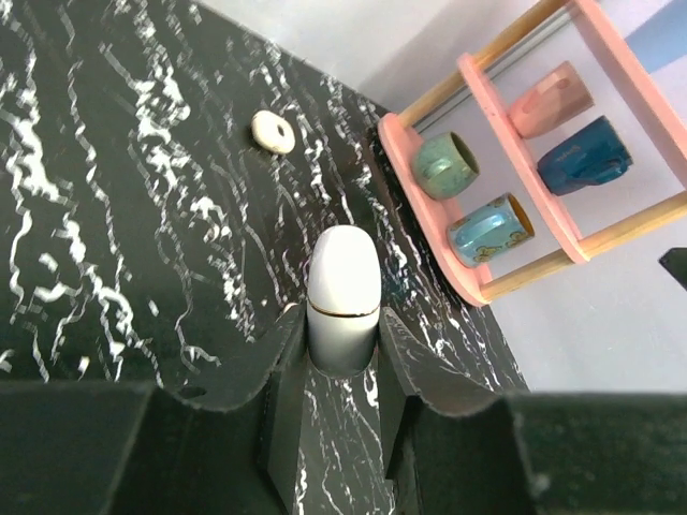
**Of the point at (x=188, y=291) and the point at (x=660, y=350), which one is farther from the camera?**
the point at (x=660, y=350)

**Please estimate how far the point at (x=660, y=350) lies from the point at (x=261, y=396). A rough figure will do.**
about 83 centimetres

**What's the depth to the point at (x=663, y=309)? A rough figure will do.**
about 68 centimetres

